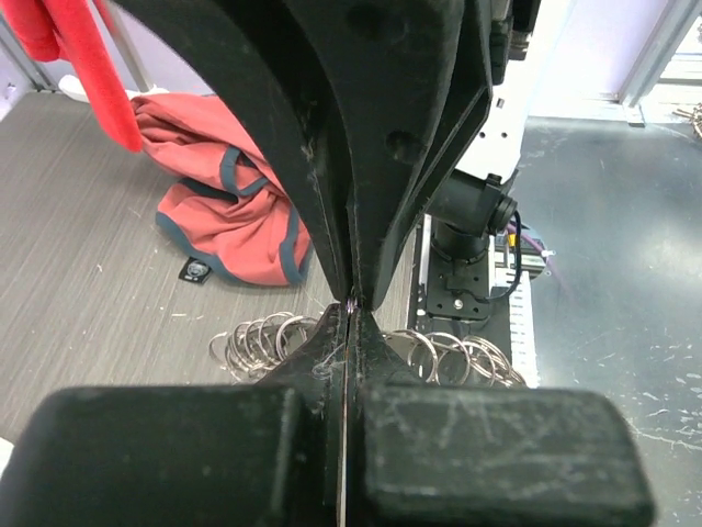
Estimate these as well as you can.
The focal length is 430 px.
Q: What's the camera depth reading for point column 479, row 153?
A: That's 37.1 centimetres.
Q: Along the viewing direction, how far away is point column 666, row 422?
A: Estimated at 40.9 centimetres.
Q: Give the depth of point column 193, row 242 relative to the camera.
A: About 53.9 centimetres from the camera.
Q: Estimate how far point column 666, row 422 lies from point column 622, row 313 in the physical scene.
A: About 11.6 centimetres.
Q: Point column 392, row 244 — depth?
A: Looks like 11.9 centimetres.
Q: Is the separation between point column 622, row 313 and the camera under 35 centimetres? Write 1 for yes and 0 for no.
A: 0
